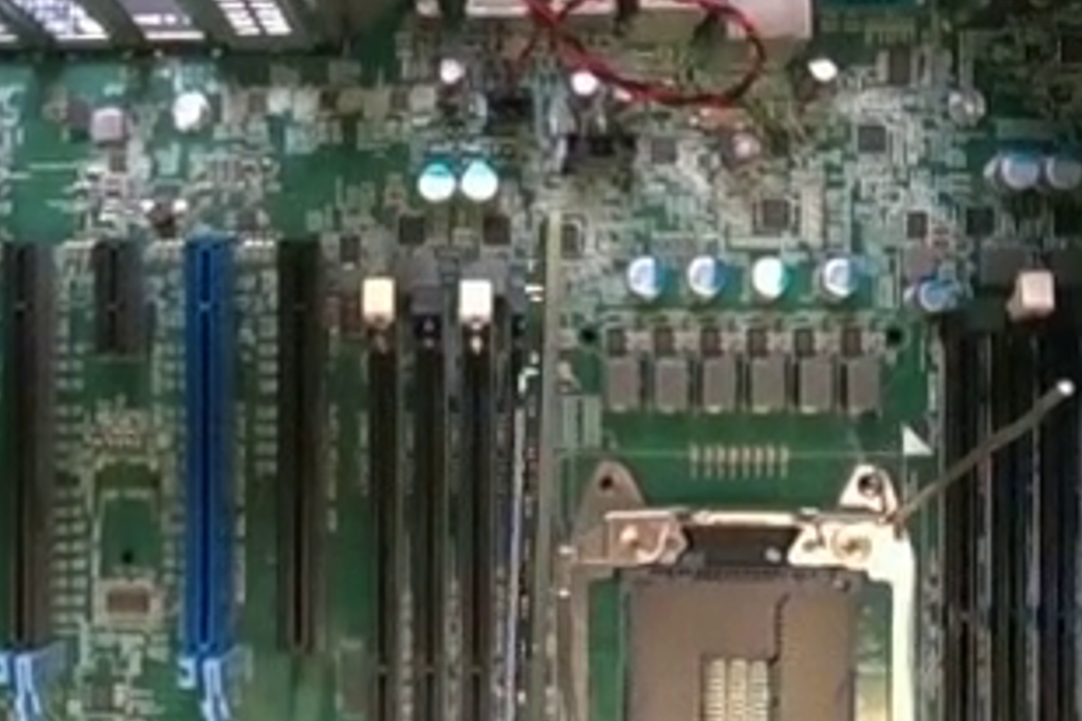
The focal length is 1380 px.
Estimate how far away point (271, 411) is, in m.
0.31
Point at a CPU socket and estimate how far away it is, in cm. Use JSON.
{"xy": [740, 687], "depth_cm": 30.1}
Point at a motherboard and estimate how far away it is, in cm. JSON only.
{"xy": [134, 498], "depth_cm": 31.1}
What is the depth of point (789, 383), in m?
0.30
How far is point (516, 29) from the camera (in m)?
0.30
